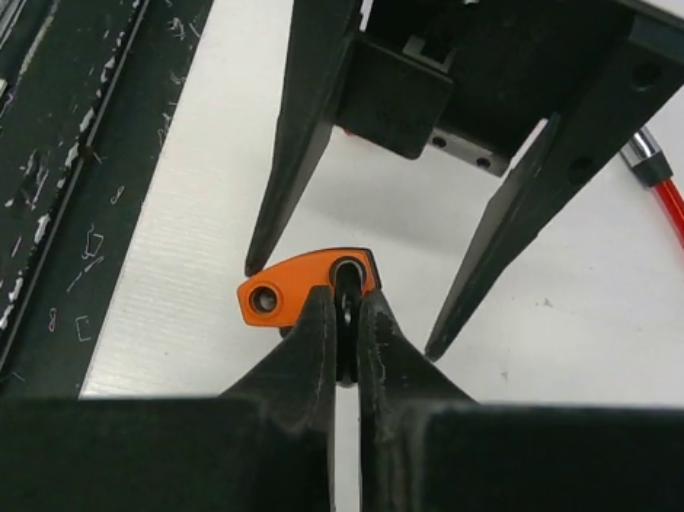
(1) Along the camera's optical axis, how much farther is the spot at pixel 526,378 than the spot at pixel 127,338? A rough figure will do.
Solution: It's 58 millimeters farther away.
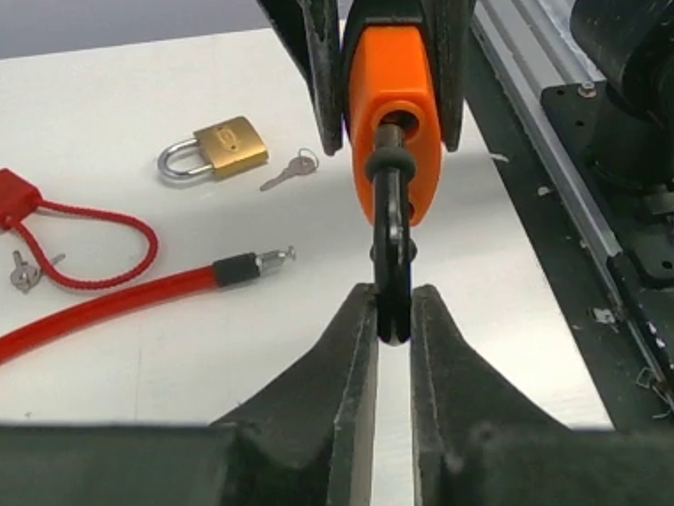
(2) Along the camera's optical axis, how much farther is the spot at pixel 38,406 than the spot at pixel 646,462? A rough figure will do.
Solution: It's 348 millimeters farther away.
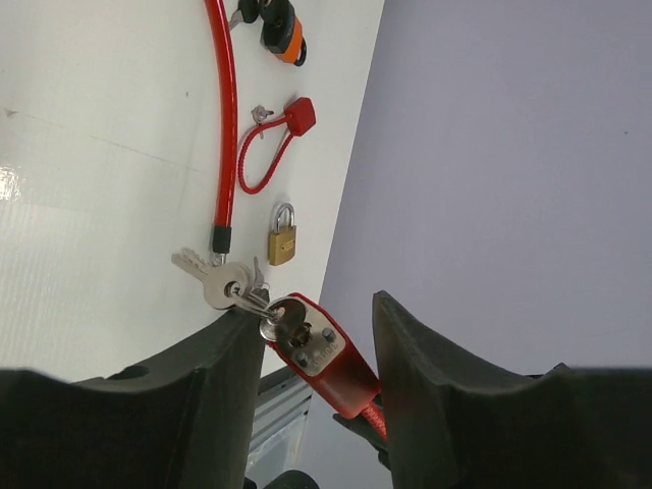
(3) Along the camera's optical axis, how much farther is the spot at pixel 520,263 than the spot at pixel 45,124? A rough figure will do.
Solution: It's 377 millimeters farther away.
